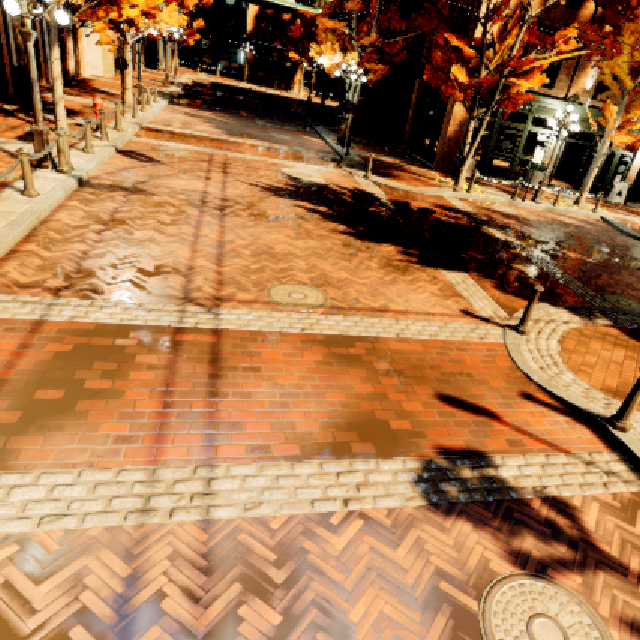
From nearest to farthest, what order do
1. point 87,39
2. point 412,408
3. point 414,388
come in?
point 412,408
point 414,388
point 87,39

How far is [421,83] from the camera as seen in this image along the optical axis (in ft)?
81.7

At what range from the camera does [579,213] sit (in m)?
19.0

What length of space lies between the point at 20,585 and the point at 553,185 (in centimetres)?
2678

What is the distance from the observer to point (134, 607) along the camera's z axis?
3.23m

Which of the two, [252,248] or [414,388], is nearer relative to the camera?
[414,388]

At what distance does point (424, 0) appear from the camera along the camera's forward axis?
84.3ft

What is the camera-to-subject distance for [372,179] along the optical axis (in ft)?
58.6

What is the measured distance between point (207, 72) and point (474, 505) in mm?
63646

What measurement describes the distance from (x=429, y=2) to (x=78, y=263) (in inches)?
983

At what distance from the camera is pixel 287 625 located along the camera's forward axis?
3.19 metres

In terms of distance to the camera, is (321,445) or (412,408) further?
(412,408)

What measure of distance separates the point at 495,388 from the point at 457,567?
297cm

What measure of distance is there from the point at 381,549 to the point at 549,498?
1.93m

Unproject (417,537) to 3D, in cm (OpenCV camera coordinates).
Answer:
(84, 186, 393)

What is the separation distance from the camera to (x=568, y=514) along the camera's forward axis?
14.2 ft

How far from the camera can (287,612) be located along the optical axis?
10.7 feet

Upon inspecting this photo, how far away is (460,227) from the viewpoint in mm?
13834

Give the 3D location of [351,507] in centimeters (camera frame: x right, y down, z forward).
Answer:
(29, 166, 414)

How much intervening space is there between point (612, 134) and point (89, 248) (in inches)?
729

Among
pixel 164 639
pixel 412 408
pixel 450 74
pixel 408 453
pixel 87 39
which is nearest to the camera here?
pixel 164 639

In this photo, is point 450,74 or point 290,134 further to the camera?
point 290,134

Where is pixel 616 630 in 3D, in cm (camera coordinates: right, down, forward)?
(228, 239, 333)
